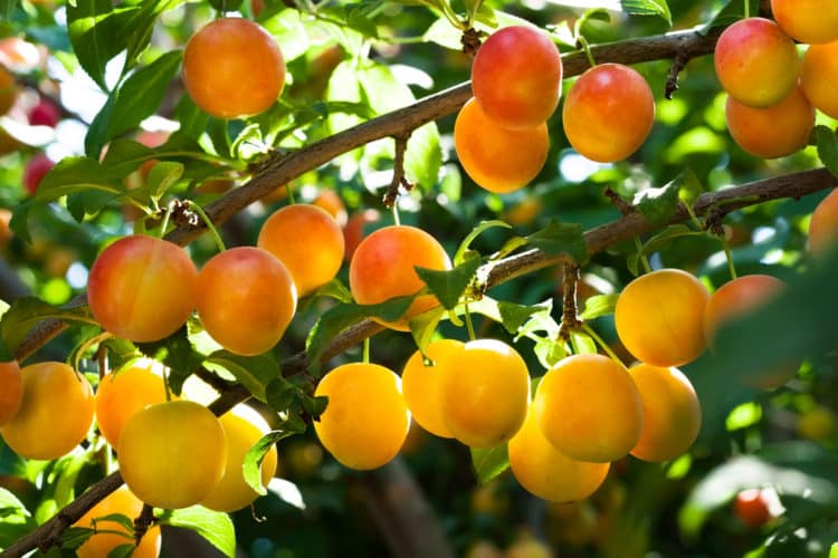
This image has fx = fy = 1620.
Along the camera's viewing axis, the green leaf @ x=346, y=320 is 482 mm out.
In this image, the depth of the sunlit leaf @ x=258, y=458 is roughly 496 mm.
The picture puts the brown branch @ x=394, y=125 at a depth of 542 mm.
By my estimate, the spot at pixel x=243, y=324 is 489 mm from the camera.
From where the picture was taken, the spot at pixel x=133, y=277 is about 486 mm away.
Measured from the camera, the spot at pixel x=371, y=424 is 517 mm away.
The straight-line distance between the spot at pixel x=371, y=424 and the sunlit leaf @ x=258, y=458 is 40 mm.
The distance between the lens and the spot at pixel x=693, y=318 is 493 mm.
